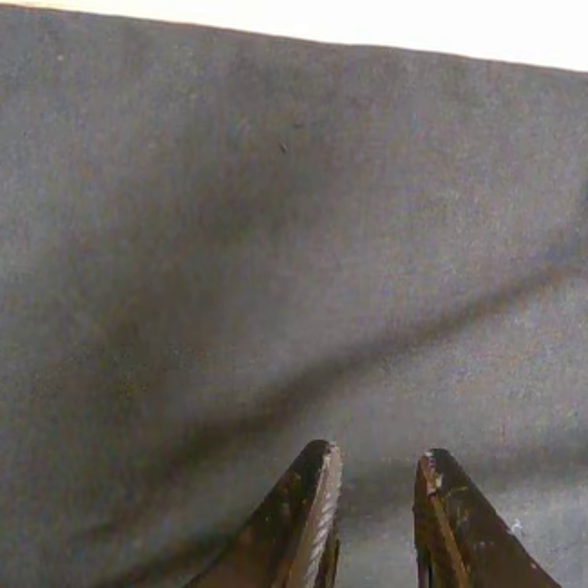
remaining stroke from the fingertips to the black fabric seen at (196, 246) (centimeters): 8.8
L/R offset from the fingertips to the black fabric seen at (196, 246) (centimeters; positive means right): -5.5
